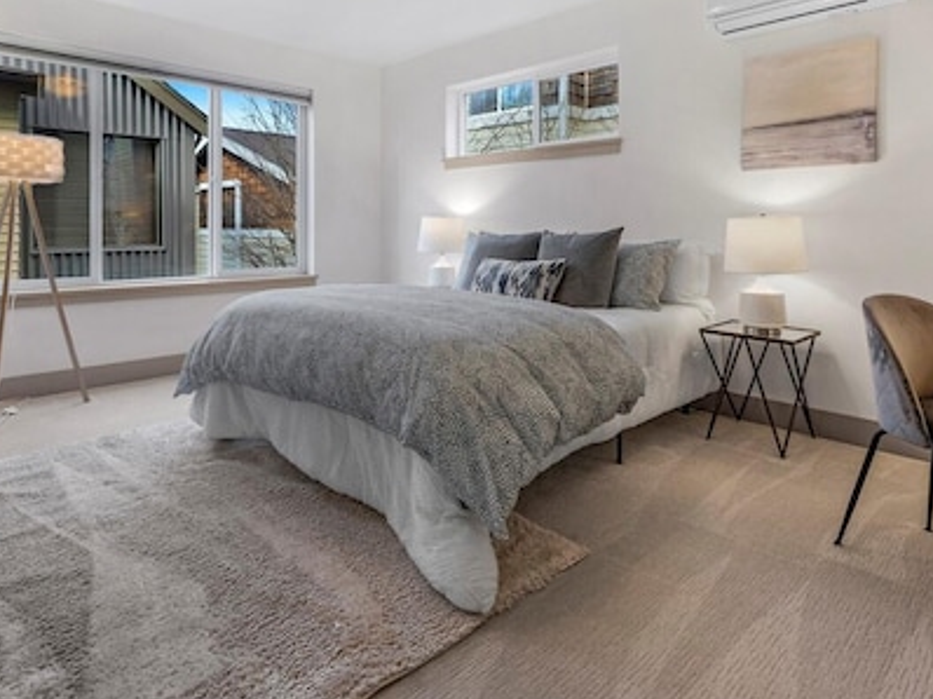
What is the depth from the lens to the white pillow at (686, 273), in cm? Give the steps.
Edge pixels: (686, 242), (686, 304)
Real span across the line of sight ≈ 33.3 cm
Span in pixels = 304 − 242 = 62 px
Focal length ≈ 620 px
Depth = focal length × real span / span in pixels = 620 × 33.3 / 62 = 333.0 cm
